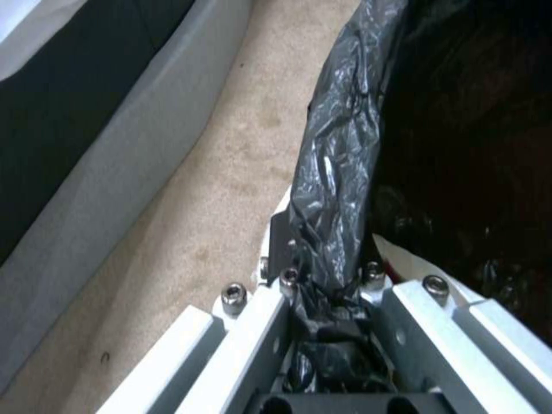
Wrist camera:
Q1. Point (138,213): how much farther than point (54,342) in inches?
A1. About 4in

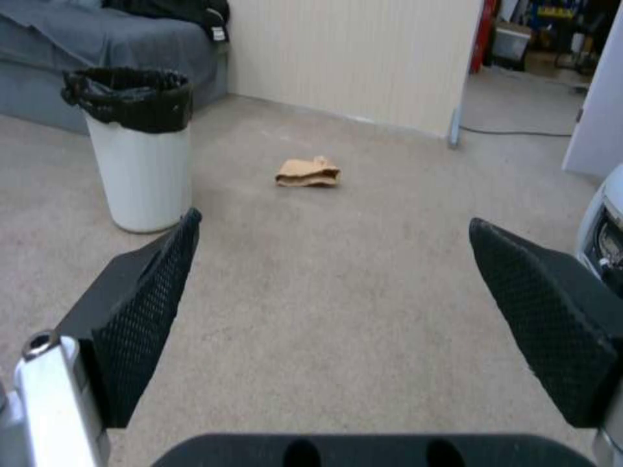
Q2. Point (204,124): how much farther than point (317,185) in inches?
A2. About 13in

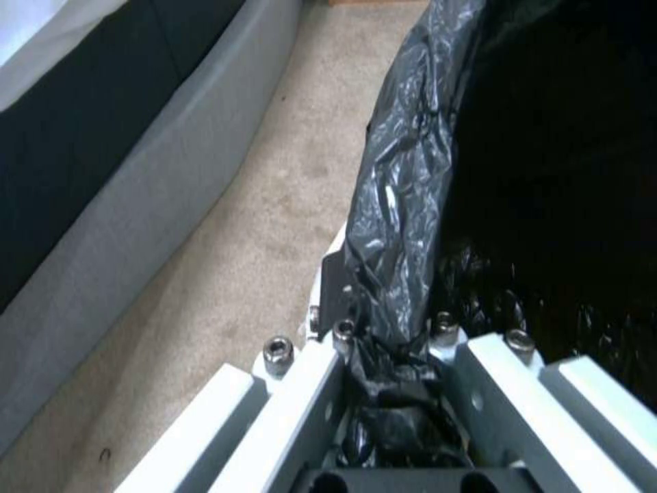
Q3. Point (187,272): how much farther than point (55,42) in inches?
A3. About 11in

